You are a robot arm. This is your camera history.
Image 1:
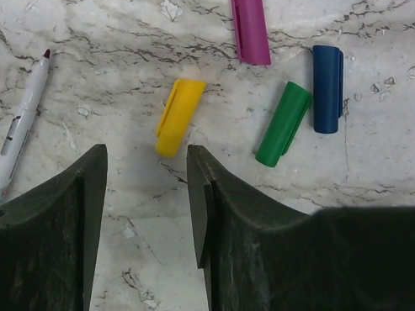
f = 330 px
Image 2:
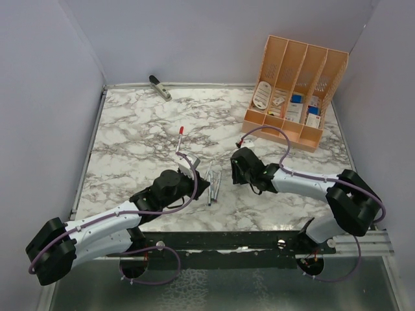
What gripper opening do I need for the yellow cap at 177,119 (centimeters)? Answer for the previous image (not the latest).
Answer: about 1.5 centimetres
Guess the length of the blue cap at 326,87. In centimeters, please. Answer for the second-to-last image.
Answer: about 4.1 centimetres
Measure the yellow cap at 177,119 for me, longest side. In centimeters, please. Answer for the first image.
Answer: about 4.1 centimetres
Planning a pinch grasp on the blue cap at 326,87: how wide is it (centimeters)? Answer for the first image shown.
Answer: about 1.4 centimetres
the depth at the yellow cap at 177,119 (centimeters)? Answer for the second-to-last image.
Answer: about 16.2 centimetres
